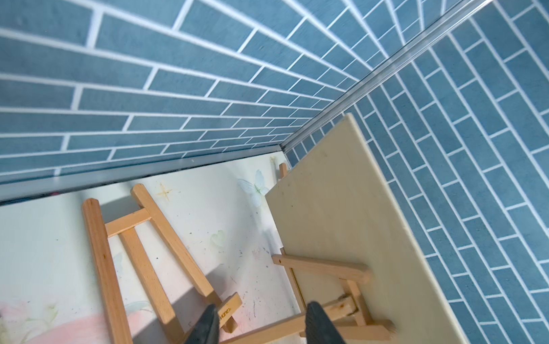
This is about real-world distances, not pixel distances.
The distance separating the spot at (244,116) and the spot at (473,331) is roughly 80 cm.
Relative to the camera, the spot at (244,116) sits at a depth of 48 cm.
Between the spot at (151,172) and the spot at (473,331), the one lying at greater depth is the spot at (473,331).
The camera sees the spot at (529,319) at a depth of 57 cm.
The range from the camera to the spot at (449,154) is 61 cm.
The distance between the lens and the spot at (272,20) is 28 cm.
The estimated depth of the spot at (519,314) from the camera is 58 cm.
